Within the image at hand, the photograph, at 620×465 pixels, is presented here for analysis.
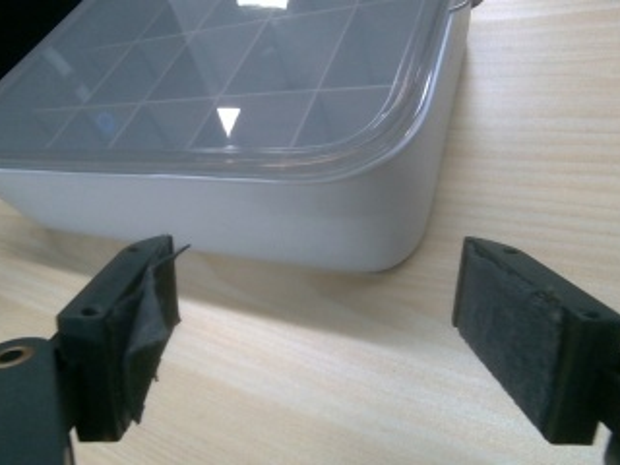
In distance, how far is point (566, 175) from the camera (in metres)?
0.22

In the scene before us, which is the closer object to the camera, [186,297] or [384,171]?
[384,171]

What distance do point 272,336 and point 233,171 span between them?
0.09 metres

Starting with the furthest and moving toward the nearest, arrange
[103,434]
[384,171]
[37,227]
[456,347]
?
1. [37,227]
2. [456,347]
3. [384,171]
4. [103,434]

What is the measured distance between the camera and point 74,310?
0.211ft

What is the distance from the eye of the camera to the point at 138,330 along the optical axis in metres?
0.07

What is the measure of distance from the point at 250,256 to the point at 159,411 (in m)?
0.09

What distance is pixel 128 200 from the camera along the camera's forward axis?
216 millimetres

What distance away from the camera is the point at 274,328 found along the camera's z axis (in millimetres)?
214

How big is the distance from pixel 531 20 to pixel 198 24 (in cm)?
23.1

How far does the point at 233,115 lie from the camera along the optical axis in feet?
0.74

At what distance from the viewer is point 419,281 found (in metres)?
0.21

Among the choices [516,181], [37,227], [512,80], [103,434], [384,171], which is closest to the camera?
[103,434]

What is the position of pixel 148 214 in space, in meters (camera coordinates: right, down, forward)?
(-0.089, -0.010, 0.224)

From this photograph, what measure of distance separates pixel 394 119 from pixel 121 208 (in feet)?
0.52

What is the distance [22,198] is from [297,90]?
0.637ft

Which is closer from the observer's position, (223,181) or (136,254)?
(136,254)

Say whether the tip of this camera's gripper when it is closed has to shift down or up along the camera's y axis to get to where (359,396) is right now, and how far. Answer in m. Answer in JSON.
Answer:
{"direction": "down", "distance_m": 0.065}

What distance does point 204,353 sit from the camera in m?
0.22

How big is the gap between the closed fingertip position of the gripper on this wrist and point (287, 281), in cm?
11.7

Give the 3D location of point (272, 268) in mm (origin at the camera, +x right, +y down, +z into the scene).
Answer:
(-22, 20, 235)

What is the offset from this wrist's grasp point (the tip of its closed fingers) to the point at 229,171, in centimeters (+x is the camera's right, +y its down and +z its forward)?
(-3.1, -3.0, 4.9)

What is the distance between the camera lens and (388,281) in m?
0.21

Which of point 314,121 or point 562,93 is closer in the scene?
point 314,121

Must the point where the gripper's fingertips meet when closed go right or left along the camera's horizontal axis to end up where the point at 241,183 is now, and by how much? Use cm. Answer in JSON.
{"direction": "left", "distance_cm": 2.7}

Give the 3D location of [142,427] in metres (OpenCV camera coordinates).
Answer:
(-0.083, 0.096, 0.201)

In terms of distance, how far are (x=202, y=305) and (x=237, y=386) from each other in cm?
5.3
